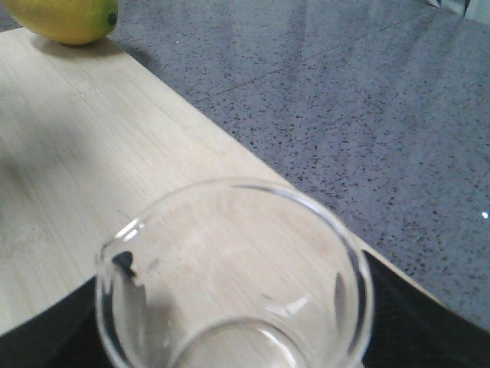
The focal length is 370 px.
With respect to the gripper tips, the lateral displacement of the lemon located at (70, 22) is 114mm to the left.
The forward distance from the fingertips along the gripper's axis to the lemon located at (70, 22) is 170mm.
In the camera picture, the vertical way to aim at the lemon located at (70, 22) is up.
